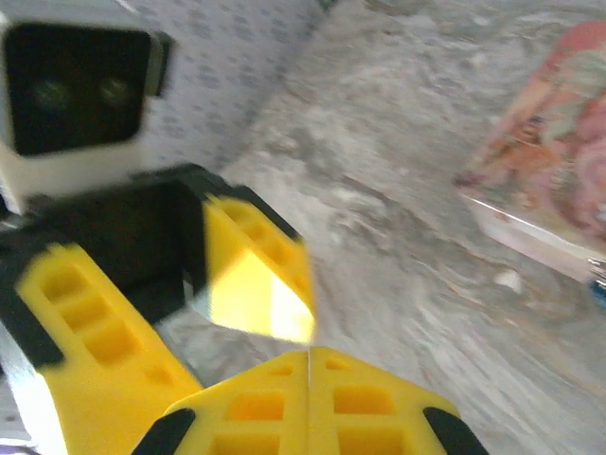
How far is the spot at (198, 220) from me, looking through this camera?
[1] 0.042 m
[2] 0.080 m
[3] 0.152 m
3

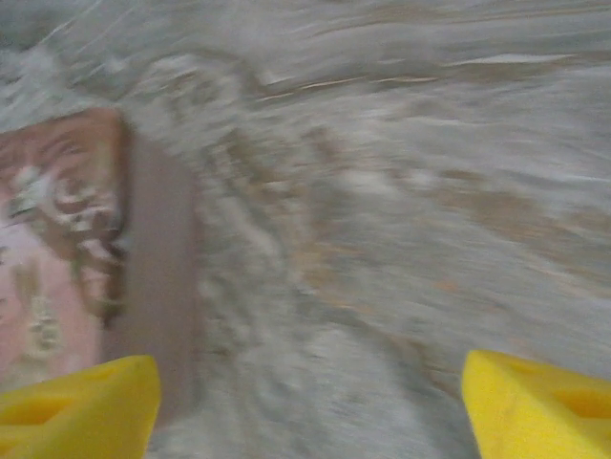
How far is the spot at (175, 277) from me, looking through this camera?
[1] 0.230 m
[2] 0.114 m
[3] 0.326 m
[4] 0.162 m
1

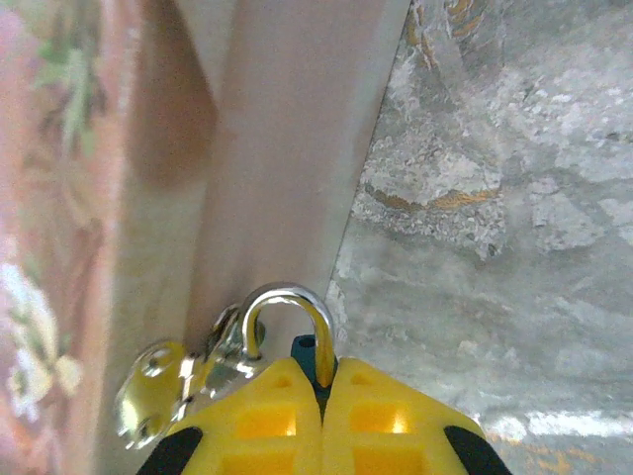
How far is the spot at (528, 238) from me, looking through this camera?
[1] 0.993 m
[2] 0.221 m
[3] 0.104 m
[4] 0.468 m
3

